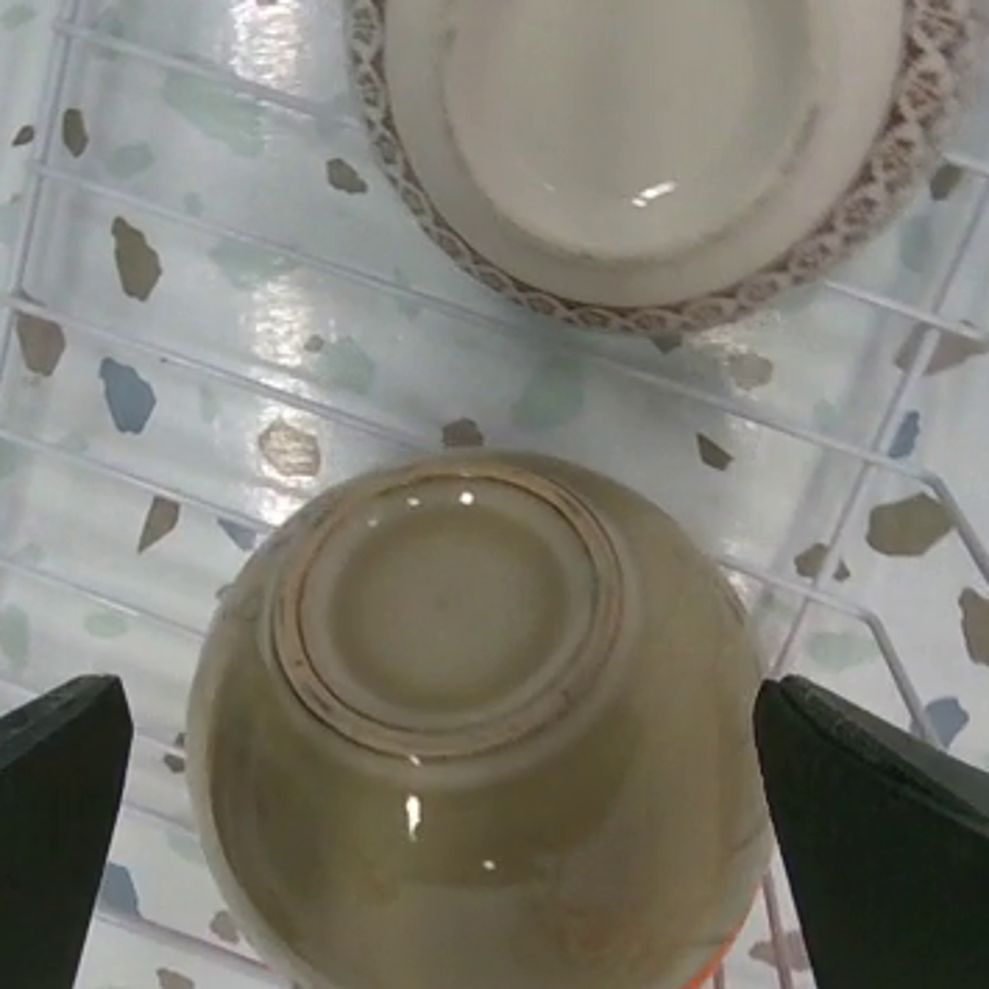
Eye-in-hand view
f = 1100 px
<question>Say someone nudges the dish rack @ column 848, row 441 straight toward the middle of the picture. Would it slide left or right?</question>
<answer>left</answer>
<question>Which side should I shove the dish rack @ column 848, row 441 from, left or right, so it slides out of the frame across the closer side edge?</question>
<answer>left</answer>
